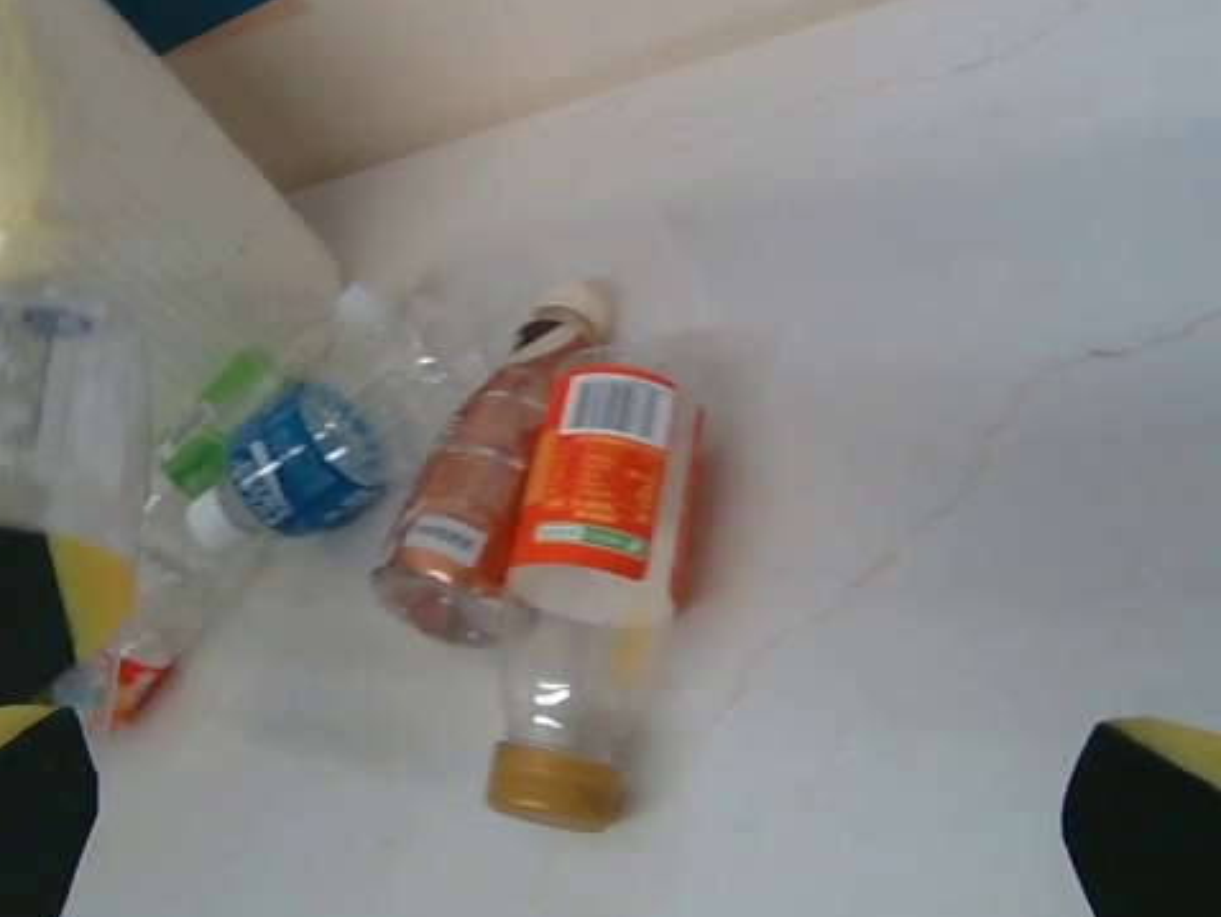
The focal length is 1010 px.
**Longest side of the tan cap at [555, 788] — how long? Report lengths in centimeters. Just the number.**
3.9

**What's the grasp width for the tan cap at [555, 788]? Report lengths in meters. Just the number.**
0.023

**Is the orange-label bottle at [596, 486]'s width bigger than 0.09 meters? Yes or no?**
No.

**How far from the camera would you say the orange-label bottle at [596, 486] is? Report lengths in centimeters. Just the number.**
33.0

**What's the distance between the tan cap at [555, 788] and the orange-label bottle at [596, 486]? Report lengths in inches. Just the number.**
3.7

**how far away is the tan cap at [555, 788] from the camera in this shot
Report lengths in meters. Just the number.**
0.295

